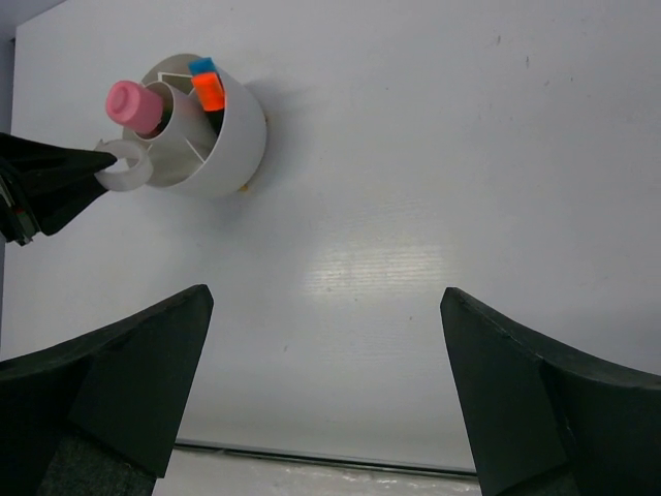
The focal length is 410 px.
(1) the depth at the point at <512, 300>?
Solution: 362 millimetres
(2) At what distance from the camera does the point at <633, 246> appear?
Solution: 329 millimetres
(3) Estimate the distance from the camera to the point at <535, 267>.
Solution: 357 millimetres
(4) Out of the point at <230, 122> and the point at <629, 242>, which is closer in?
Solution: the point at <629, 242>
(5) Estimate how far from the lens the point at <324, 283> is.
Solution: 438 millimetres
